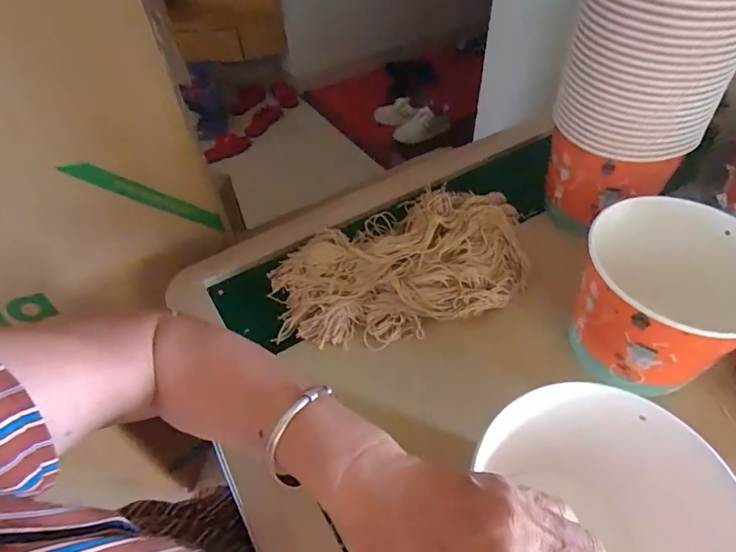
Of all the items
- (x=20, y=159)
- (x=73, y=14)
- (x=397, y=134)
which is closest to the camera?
(x=73, y=14)

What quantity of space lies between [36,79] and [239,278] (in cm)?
27.9

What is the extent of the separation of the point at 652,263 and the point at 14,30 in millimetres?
618

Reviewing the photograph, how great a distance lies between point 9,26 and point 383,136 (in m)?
1.851

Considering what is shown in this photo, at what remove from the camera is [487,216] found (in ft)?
1.809

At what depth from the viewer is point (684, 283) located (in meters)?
0.433

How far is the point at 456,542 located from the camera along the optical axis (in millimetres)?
204

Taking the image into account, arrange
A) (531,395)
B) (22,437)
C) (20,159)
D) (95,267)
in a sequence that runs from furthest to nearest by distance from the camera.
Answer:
(95,267) → (20,159) → (531,395) → (22,437)

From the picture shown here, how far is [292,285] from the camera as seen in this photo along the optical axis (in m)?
0.552

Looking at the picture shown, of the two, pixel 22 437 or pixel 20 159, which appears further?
pixel 20 159

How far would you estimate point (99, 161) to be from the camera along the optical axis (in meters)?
0.555

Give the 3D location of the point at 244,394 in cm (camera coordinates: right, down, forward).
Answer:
(-8.1, 7.9, 31.2)

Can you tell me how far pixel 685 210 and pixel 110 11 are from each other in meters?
0.546

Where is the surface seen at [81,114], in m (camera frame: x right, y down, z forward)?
(-0.302, -0.170, 0.507)

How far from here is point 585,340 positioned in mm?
450

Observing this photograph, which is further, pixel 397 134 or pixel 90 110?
pixel 397 134

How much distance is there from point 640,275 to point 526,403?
0.219 meters

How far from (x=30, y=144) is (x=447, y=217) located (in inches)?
18.50

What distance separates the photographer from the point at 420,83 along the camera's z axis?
1.802m

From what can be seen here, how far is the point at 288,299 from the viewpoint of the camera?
0.557 metres

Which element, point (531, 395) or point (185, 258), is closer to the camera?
point (531, 395)

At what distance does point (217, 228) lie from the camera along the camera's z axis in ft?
2.220

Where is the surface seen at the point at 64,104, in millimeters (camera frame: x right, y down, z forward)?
(-311, -177, 493)
